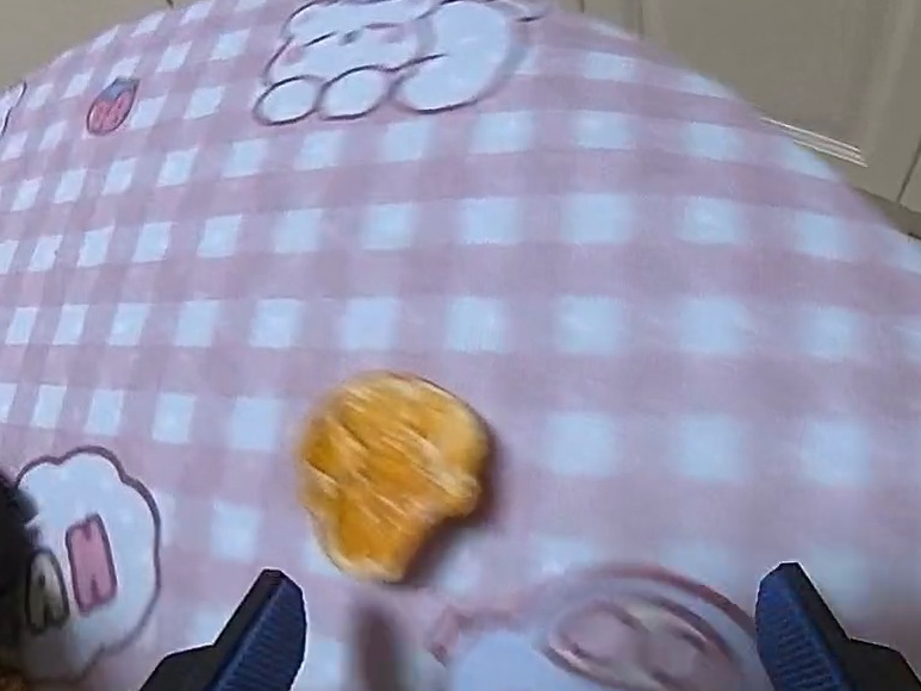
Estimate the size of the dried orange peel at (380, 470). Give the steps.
Real size ≈ 3.7 cm
Opposite edges: (315, 533), (456, 397)
Size in pixels = √((456 − 315)² + (533 − 397)²) = 196 px
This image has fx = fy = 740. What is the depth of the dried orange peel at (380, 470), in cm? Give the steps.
Depth = focal length × real size ÷ size in pixels = 740 × 3.7 ÷ 196 = 14.0 cm
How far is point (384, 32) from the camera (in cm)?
18.8
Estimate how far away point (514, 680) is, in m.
0.127
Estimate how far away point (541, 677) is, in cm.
12.6
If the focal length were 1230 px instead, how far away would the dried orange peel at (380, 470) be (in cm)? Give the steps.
Depth = focal length × real size ÷ size in pixels = 1230 × 3.7 ÷ 196 = 23.2 cm
